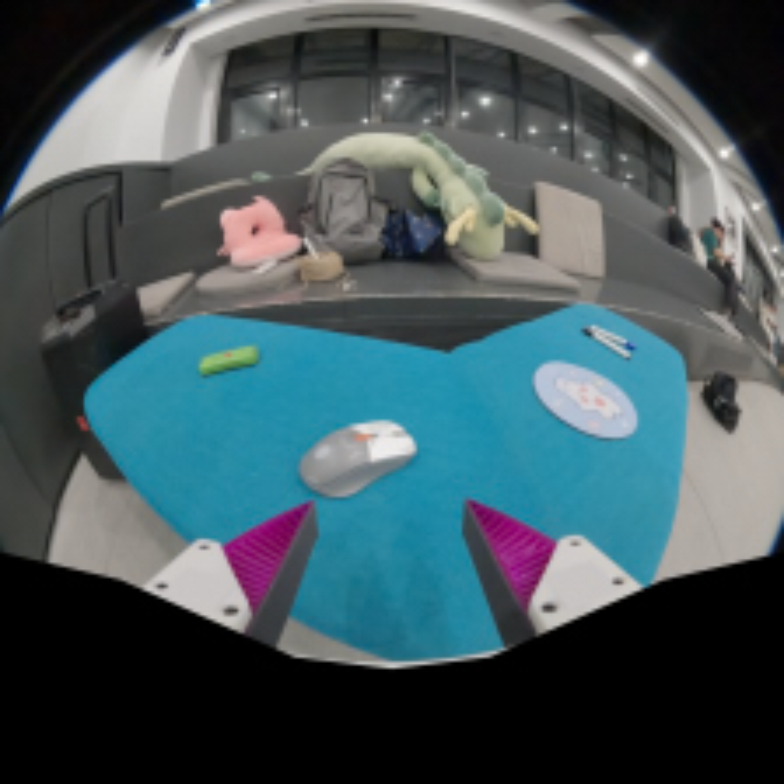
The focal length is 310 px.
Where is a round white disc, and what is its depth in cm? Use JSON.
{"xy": [586, 397], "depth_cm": 42.8}
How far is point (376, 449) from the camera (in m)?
0.311
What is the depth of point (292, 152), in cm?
124.9
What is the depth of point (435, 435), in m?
0.369
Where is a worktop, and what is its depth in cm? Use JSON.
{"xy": [201, 491], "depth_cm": 28.2}
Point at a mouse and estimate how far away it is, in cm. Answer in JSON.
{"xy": [358, 456], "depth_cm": 29.6}
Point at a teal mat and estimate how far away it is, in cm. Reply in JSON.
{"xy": [421, 386], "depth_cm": 45.5}
